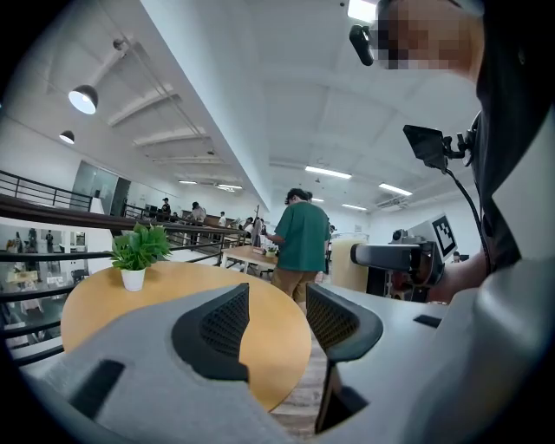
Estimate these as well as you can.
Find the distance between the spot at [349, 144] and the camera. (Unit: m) 2.88 metres.
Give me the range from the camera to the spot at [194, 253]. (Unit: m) 3.31 metres.
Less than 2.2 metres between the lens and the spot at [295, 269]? Yes.
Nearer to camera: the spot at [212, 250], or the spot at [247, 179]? The spot at [247, 179].
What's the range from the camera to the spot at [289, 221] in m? 1.25 metres.
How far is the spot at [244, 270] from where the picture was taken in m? 2.48 metres.
